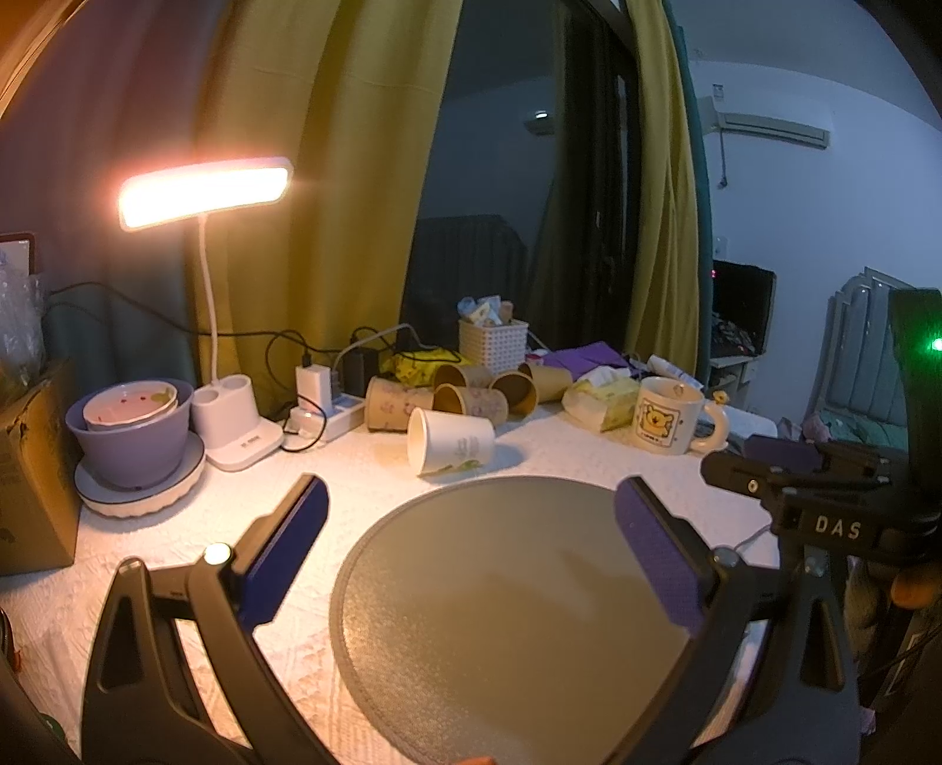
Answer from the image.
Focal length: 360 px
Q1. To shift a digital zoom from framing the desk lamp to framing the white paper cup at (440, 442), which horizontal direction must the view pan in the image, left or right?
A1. right

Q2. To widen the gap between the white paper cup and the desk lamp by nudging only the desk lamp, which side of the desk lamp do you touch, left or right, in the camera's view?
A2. right

